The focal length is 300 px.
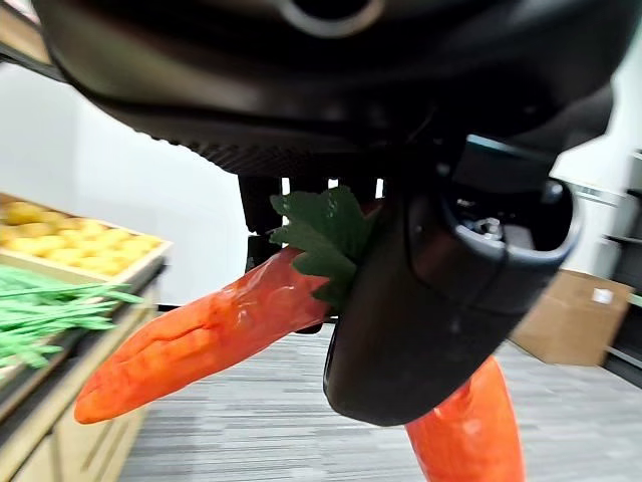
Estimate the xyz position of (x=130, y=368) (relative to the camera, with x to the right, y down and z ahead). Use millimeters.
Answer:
(-66, 37, 99)

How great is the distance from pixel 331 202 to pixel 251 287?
3.8 centimetres

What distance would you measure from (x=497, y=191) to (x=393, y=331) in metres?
0.036

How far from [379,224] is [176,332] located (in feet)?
0.247

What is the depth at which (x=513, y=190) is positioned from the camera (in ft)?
0.198

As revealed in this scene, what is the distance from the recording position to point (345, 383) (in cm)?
8.4

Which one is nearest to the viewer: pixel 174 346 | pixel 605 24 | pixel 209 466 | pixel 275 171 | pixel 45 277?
pixel 605 24

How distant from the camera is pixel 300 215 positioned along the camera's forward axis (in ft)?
0.264

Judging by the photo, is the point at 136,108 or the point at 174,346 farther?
the point at 174,346

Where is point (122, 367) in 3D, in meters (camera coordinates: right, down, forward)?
(-0.069, 0.037, 0.100)

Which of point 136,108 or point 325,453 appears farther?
point 325,453

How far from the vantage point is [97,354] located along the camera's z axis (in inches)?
21.23

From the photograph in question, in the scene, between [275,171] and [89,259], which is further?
[89,259]

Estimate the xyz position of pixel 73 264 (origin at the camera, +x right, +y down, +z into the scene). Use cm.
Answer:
(-49.6, 2.2, 58.0)

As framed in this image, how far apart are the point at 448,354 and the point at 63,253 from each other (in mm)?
778

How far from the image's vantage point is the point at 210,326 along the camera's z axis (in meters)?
0.098

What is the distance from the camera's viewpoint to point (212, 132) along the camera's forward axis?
0.179 feet

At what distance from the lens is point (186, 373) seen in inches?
3.90

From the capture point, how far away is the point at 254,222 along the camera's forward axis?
0.395 ft

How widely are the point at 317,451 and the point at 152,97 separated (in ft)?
4.008

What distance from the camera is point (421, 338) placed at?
0.068 metres

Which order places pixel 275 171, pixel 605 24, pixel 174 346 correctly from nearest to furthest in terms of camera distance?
pixel 605 24
pixel 275 171
pixel 174 346

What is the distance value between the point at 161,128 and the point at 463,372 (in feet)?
0.268
